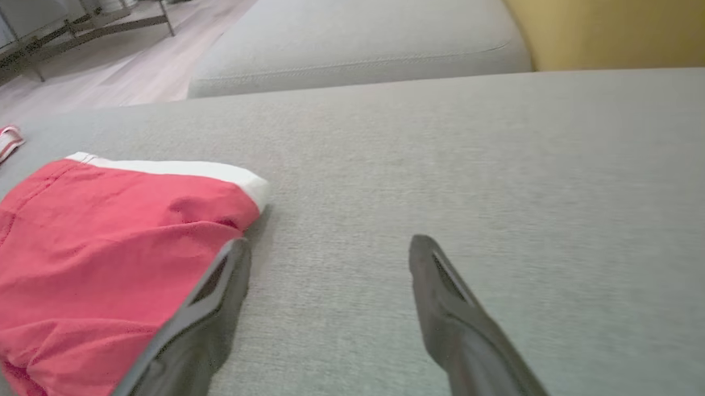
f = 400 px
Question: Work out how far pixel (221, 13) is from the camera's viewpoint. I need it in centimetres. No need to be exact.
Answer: 248 cm, roughly.

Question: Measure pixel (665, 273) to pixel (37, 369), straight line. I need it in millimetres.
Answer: Somewhere around 301 mm.

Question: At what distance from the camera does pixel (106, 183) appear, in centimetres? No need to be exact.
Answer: It's about 25 cm away.

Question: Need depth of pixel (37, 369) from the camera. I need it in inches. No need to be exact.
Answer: Pixel (37, 369) sits about 6 in away.

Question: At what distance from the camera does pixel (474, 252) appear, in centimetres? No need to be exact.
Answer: That's 22 cm.

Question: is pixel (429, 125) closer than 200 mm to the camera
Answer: No.

